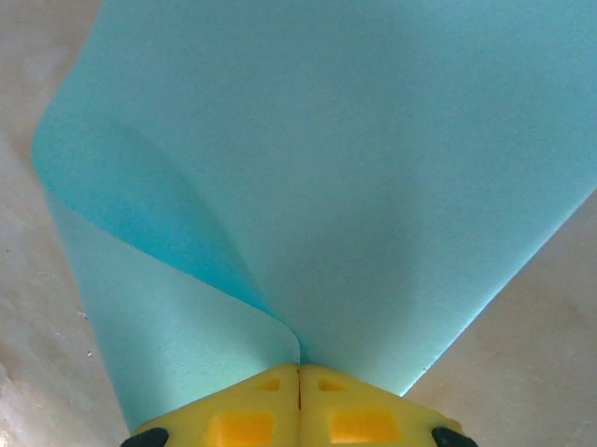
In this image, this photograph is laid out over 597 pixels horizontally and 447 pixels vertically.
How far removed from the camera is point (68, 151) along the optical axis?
102 millimetres

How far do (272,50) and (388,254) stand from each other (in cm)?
4.4

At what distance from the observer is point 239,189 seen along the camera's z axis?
86 mm

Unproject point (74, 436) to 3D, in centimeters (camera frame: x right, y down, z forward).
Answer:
(-7.4, 7.1, 13.4)

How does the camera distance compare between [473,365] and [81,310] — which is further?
[81,310]

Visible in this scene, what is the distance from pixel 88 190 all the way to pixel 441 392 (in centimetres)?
9.4

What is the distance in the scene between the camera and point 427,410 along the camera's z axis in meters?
0.069

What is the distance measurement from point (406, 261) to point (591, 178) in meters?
0.032

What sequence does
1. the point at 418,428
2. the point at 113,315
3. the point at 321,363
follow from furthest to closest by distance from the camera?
the point at 113,315
the point at 321,363
the point at 418,428

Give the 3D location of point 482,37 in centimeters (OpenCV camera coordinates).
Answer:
(2.8, -2.9, 6.3)

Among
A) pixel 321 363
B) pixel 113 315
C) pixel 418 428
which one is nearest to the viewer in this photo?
pixel 418 428

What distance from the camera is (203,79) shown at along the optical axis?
8.3 cm

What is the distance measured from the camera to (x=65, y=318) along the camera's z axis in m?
0.120

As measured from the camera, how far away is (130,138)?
93 millimetres

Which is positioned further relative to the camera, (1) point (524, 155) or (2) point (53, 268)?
(2) point (53, 268)

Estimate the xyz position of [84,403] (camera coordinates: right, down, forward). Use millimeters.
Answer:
(-68, 57, 127)

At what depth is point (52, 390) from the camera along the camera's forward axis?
0.132 metres

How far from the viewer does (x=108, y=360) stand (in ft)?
0.384

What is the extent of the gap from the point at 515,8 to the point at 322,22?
0.099 feet

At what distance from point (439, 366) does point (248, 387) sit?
3.7 cm

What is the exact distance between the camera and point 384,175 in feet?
0.243

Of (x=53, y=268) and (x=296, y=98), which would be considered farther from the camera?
(x=53, y=268)

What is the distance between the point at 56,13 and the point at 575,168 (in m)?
0.110
